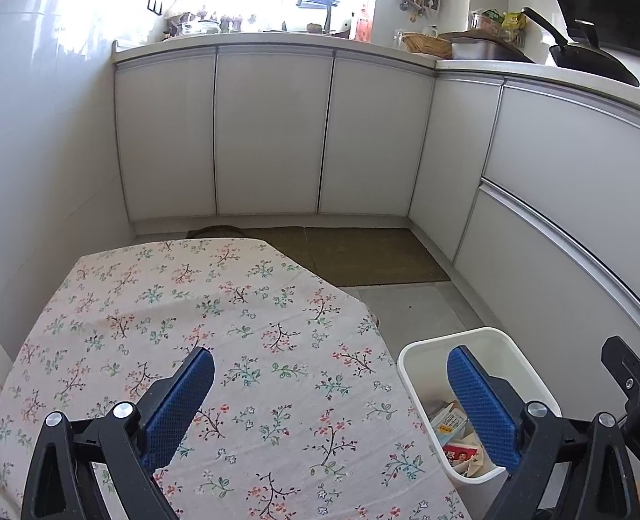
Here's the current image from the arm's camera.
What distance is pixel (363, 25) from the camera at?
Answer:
1168 millimeters
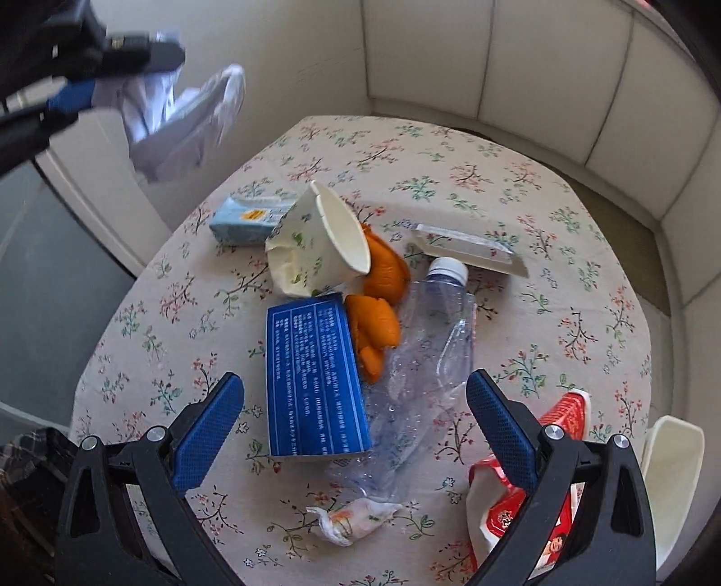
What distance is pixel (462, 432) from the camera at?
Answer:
178 millimeters
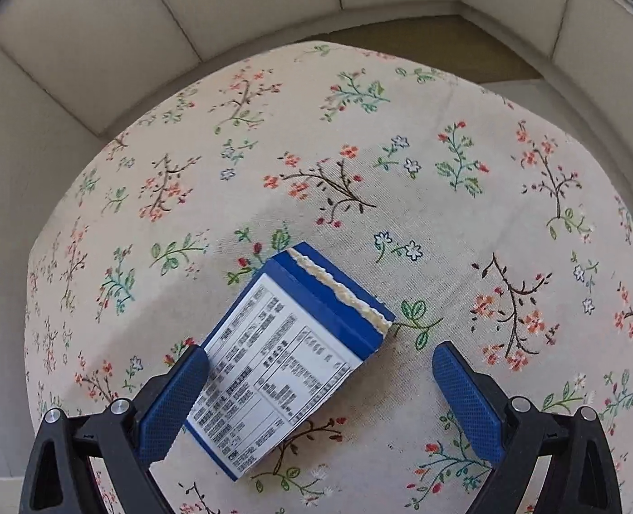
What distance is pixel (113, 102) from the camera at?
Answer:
546 millimeters
